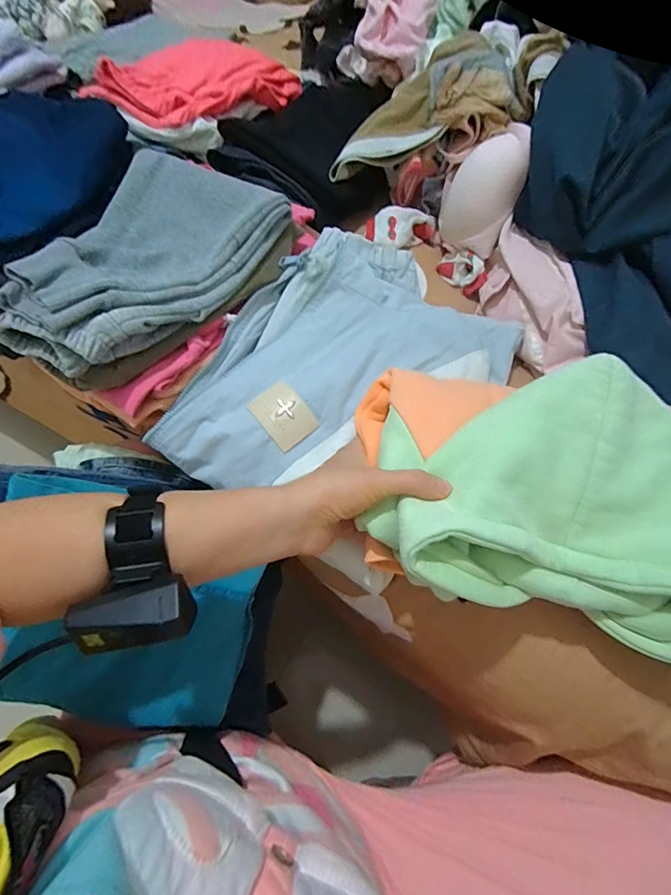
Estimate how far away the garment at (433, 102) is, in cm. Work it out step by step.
Endpoints: (329, 178), (566, 37)
Actual span: about 34.4 cm
Span in pixels = sqrt((566 - 329)^2 + (178 - 37)^2) = 276 px
Focal length: about 440 px
Depth = focal length * actual span / span in pixels = 440 * 34.4 / 276 = 54.8 cm
